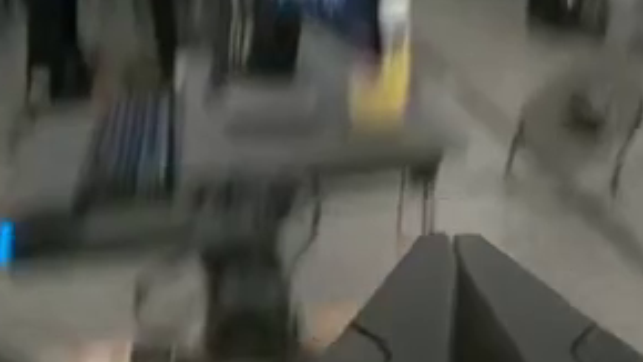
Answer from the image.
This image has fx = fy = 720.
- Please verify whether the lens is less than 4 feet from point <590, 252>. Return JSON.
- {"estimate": false}
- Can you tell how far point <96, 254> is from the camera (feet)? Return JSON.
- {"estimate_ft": 3.6}
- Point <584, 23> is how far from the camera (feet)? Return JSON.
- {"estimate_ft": 15.7}
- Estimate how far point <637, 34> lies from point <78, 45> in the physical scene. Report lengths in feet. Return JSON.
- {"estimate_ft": 11.4}
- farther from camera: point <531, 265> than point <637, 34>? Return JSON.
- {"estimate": false}
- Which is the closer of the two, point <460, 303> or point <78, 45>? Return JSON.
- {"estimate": "point <460, 303>"}
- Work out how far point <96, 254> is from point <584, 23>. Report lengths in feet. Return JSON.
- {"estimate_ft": 14.6}
